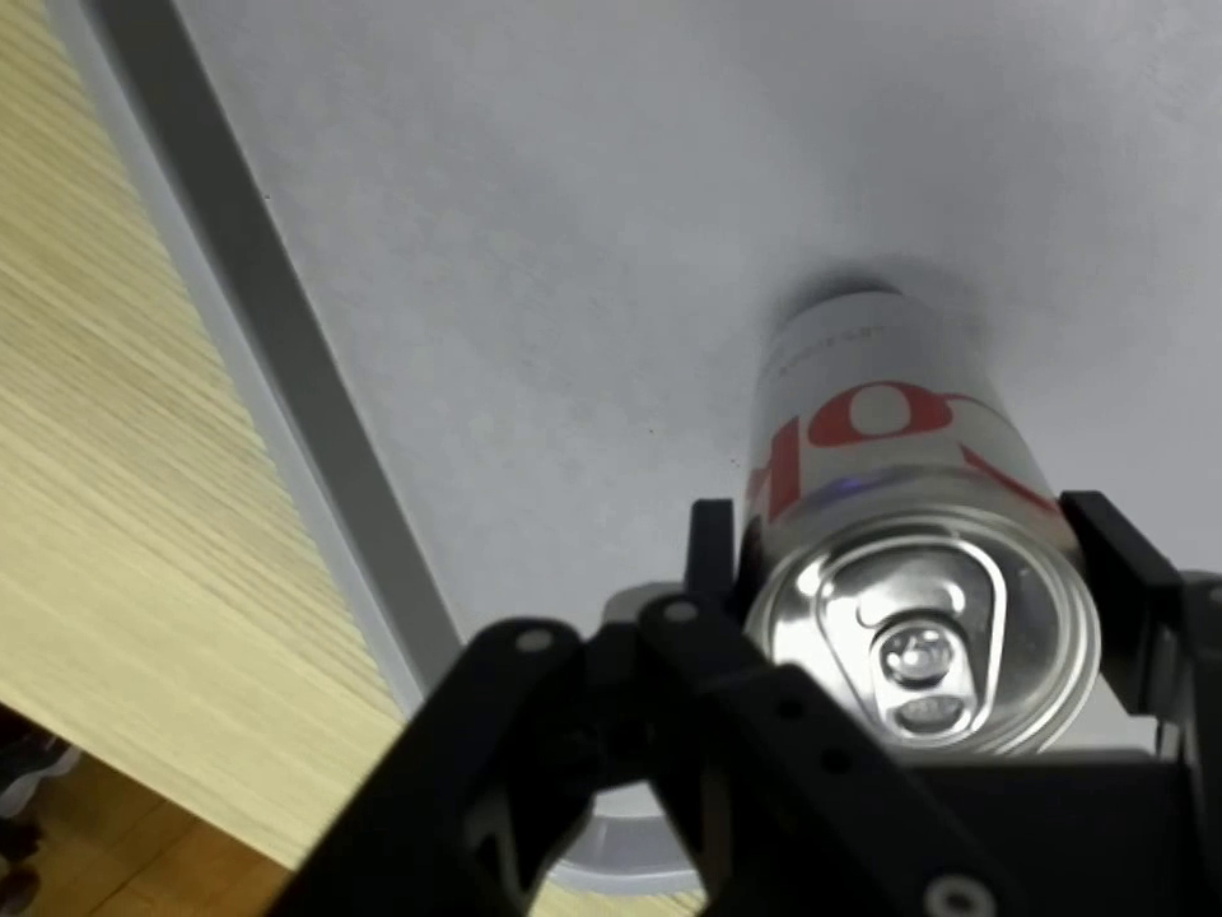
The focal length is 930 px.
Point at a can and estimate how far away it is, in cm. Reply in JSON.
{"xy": [908, 545], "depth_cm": 13.8}
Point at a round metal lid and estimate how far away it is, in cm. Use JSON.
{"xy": [931, 613], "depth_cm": 14.0}
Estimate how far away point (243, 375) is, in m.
0.24
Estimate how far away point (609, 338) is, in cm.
24.5
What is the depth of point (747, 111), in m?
0.22
